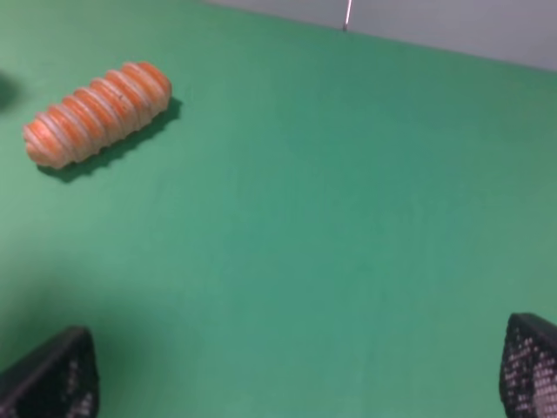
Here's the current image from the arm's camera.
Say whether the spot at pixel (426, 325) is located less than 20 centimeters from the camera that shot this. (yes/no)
no
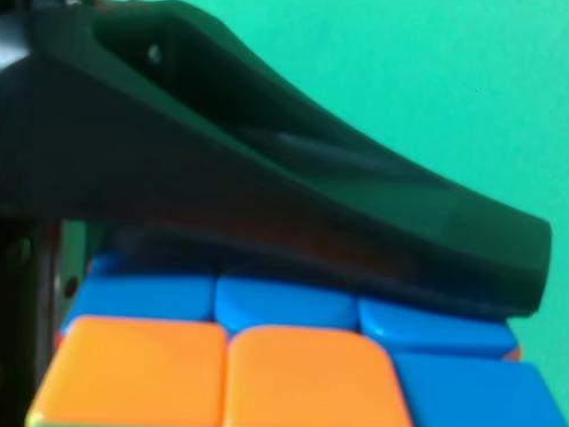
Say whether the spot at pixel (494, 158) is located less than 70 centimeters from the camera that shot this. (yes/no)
yes
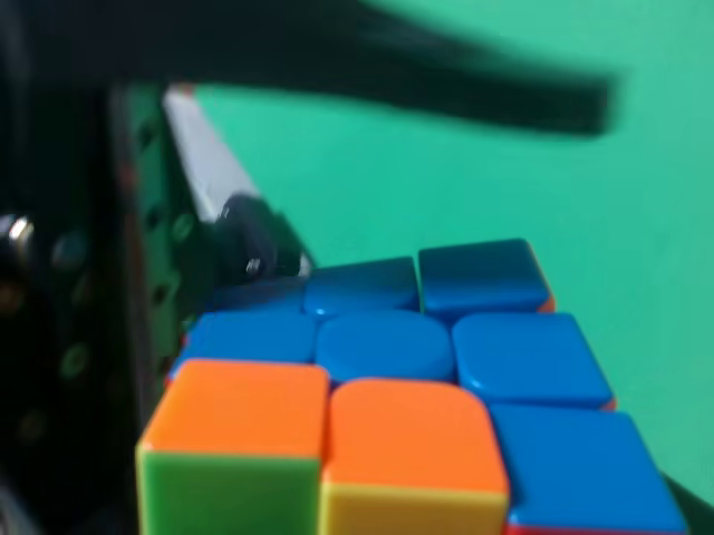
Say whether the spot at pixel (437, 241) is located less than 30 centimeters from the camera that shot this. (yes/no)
no
